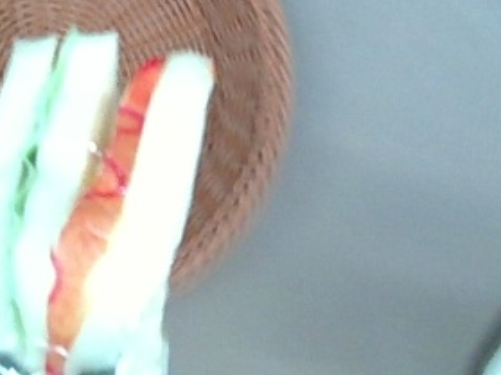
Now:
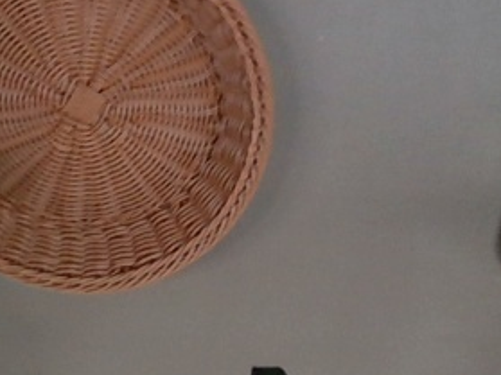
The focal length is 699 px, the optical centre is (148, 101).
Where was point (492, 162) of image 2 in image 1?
[494, 274]
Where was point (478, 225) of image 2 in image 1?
[457, 341]
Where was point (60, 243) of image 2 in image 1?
out of view
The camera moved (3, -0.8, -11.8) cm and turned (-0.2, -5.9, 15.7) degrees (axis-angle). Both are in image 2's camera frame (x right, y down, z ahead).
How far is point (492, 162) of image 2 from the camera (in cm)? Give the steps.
Same point in image 1: (494, 274)
Lens distortion: small
Without the rotation = (494, 274) rotated by (0.2, 5.9, -15.7) degrees = (624, 166)
Shift in x = 624 - 492 = 132 px
Pixels from centre = 624 - 148 = 476 px
Depth = (focal length × move right - pixels from centre × move ahead) / shift = (699 × 3 - 476 × (-11.8)) / 132 = (2097 - (-5616.8)) / 132 = 7713.8 / 132 = 58.4 cm
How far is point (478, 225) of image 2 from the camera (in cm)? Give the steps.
Same point in image 1: (457, 341)
Lens distortion: small
Without the rotation = (457, 341) rotated by (0.2, 5.9, -15.7) degrees = (604, 244)
Shift in x = 604 - 478 = 126 px
Pixels from centre = 604 - 148 = 456 px
Depth = (focal length × move right - pixels from centre × move ahead) / shift = (699 × 3 - 456 × (-11.8)) / 126 = (2097 - (-5380.8)) / 126 = 7477.8 / 126 = 59.3 cm
